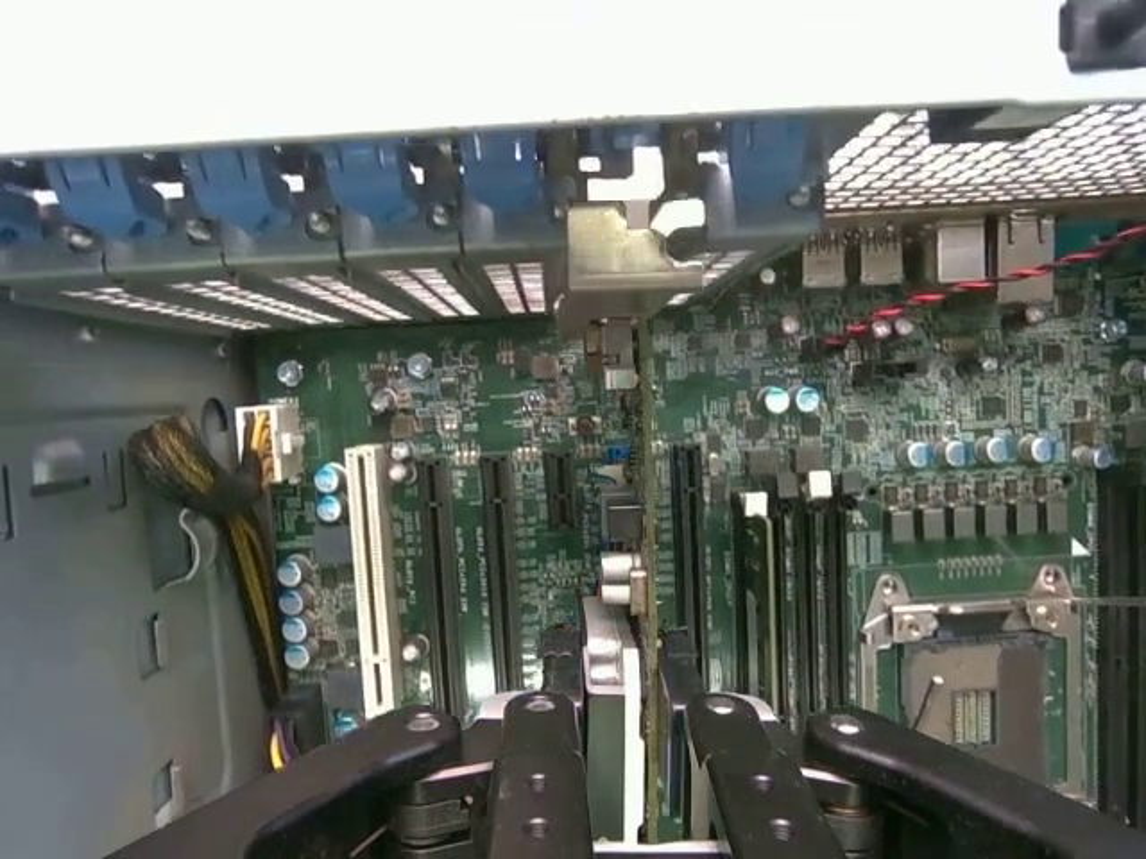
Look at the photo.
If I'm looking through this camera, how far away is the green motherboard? about 232 mm
